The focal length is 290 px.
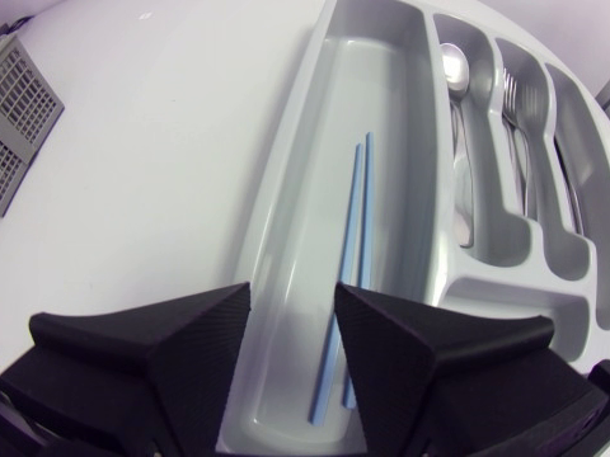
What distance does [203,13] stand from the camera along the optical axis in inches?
10.70

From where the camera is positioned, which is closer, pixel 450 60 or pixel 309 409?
pixel 309 409

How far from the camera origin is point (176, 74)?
0.741ft

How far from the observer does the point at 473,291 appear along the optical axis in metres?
0.131

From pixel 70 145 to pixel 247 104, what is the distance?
17.8 centimetres

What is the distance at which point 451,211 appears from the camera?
0.126m

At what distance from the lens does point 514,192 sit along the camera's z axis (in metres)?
0.158

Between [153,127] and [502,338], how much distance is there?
25.0 cm

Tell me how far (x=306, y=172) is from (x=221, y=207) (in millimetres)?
59

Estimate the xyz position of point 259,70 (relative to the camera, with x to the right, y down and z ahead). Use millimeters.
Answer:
(-39, -139, 225)

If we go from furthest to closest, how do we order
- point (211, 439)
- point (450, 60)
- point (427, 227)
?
point (450, 60), point (427, 227), point (211, 439)

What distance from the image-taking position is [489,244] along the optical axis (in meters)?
0.163

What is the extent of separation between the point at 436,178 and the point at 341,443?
149mm

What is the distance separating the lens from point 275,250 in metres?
0.139

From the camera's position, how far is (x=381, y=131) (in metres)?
0.199

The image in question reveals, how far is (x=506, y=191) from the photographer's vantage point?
0.158m

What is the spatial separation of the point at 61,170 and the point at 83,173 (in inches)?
1.32

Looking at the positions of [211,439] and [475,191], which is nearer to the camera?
[211,439]

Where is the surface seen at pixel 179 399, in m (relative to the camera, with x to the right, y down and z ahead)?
(-0.032, 0.045, 0.061)

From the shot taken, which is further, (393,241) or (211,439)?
(393,241)

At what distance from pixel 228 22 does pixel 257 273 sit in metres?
0.298

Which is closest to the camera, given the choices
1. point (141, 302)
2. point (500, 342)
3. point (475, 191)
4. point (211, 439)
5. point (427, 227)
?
point (500, 342)

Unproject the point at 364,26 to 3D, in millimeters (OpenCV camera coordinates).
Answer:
(58, -191, 221)
